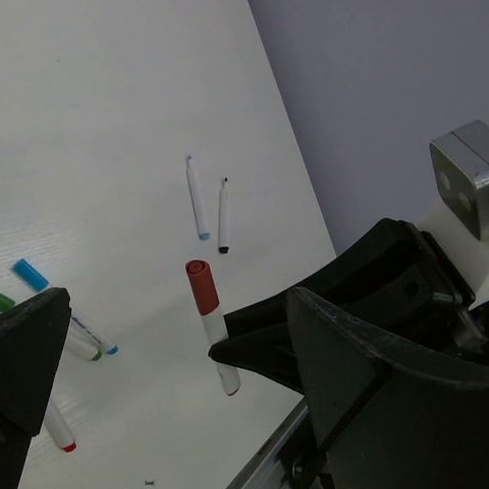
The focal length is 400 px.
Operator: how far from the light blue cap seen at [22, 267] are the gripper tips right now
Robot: 9.1 inches
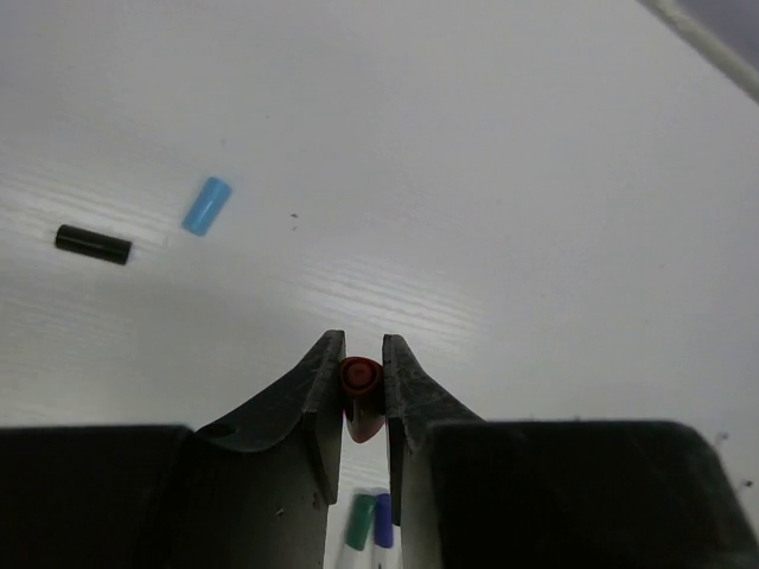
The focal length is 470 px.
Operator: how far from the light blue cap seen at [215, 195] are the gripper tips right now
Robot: 5.4 inches
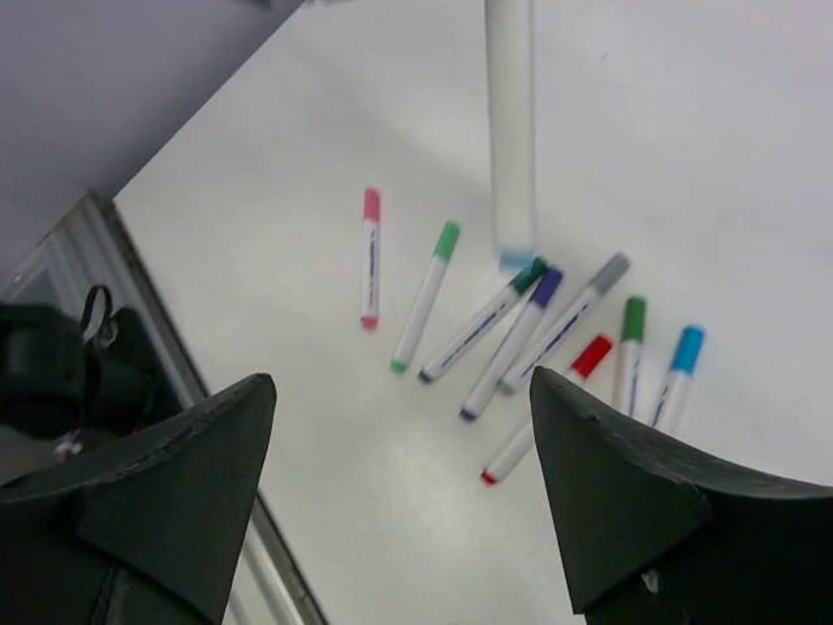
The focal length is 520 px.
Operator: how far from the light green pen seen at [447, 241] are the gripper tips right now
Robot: 10.3 inches
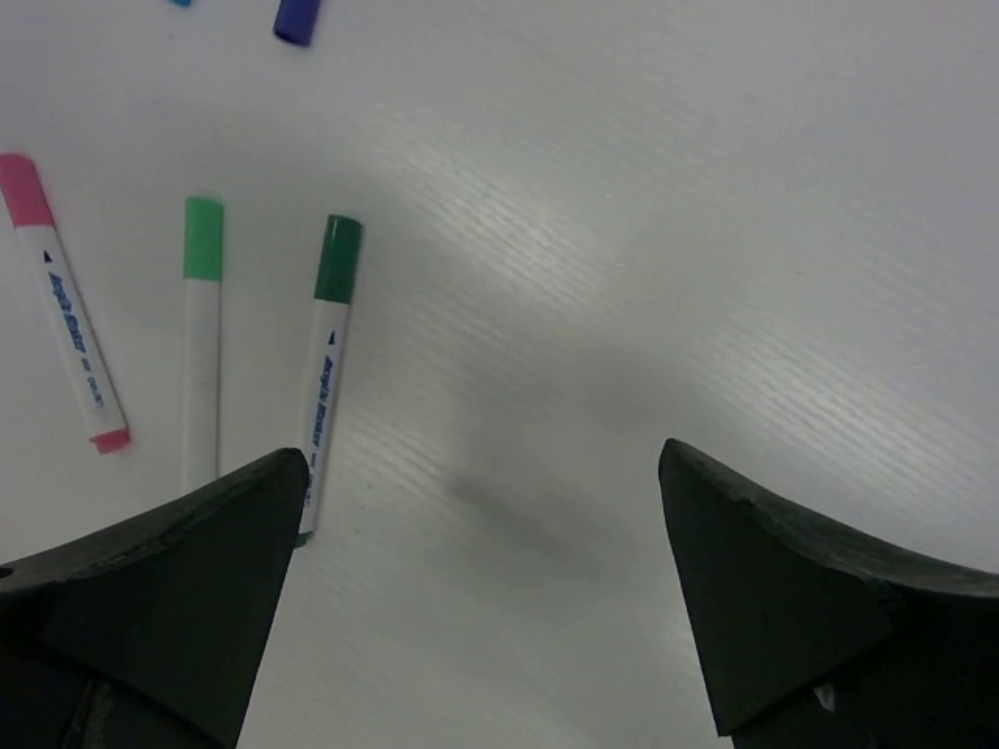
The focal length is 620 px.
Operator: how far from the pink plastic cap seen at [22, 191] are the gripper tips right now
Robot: 8.8 inches
